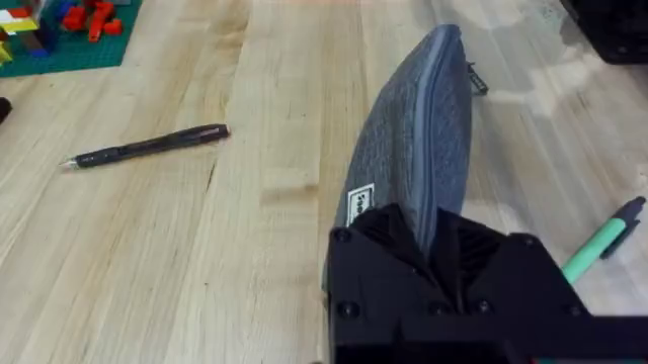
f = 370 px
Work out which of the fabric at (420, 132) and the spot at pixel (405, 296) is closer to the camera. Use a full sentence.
Between the fabric at (420, 132) and the spot at pixel (405, 296), the one more in the foreground is the spot at pixel (405, 296).
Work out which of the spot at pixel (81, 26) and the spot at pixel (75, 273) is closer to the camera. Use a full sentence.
Between the spot at pixel (81, 26) and the spot at pixel (75, 273), the one more in the foreground is the spot at pixel (75, 273).
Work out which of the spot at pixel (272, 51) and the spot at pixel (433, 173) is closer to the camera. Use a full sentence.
Between the spot at pixel (272, 51) and the spot at pixel (433, 173), the one more in the foreground is the spot at pixel (433, 173).
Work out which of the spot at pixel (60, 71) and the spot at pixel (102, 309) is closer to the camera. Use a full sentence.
Between the spot at pixel (60, 71) and the spot at pixel (102, 309), the one more in the foreground is the spot at pixel (102, 309).
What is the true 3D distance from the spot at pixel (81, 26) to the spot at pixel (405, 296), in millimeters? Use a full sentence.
The actual distance between the spot at pixel (81, 26) and the spot at pixel (405, 296) is close to 489 millimeters.
